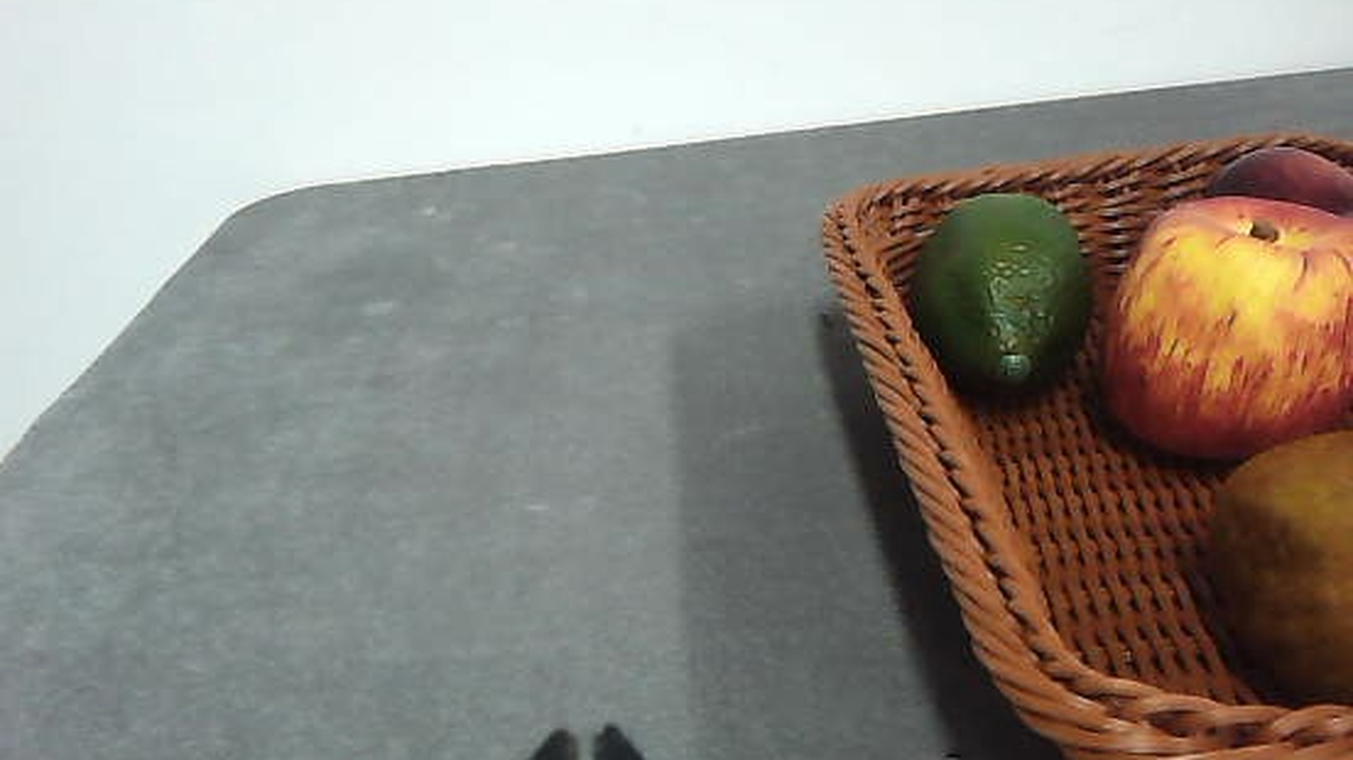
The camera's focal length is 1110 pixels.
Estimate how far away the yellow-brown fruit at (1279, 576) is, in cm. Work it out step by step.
True size ≈ 5.6 cm
Edge pixels: (1279, 444), (1279, 687)
Apparent size = 687 - 444 = 243 px
Distance from the camera = focal length * true size / apparent size = 1110 * 5.6 / 243 = 25.6 cm
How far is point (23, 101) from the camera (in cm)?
70.3
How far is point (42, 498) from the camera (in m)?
0.423
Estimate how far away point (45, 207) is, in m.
0.734
